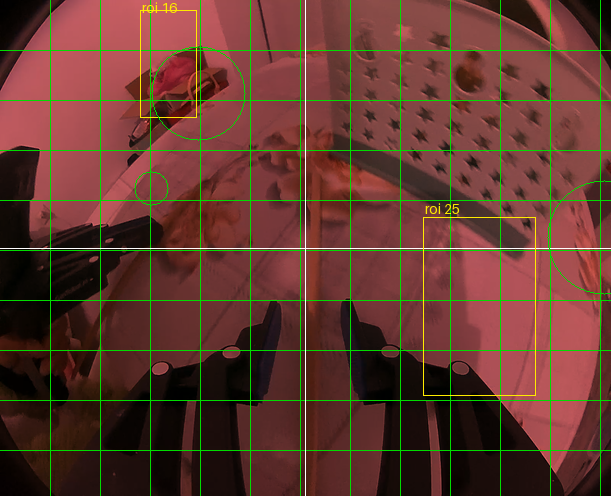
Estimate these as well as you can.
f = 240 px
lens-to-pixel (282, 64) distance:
33.6 cm
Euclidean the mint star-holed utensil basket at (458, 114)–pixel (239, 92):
31.8 cm
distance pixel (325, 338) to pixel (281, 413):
5.1 cm
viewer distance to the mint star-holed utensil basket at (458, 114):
9.4 cm
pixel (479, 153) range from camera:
10.3 cm
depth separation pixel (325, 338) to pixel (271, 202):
4.8 cm
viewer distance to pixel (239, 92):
28.5 cm
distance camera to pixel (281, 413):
10.7 cm
